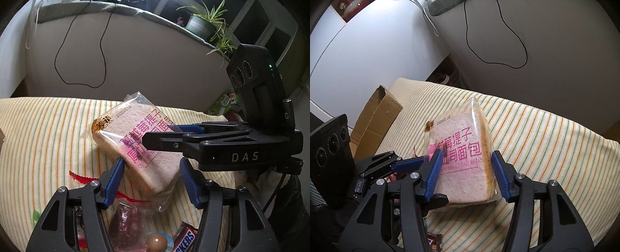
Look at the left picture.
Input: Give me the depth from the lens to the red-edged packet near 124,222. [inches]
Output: 3.3 inches
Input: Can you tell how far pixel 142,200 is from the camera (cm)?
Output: 12.7 centimeters
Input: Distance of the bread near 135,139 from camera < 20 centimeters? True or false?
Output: true
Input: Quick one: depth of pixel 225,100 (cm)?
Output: 70.6 centimeters
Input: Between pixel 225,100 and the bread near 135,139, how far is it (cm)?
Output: 81.6 centimeters
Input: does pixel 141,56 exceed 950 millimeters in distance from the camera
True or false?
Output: false
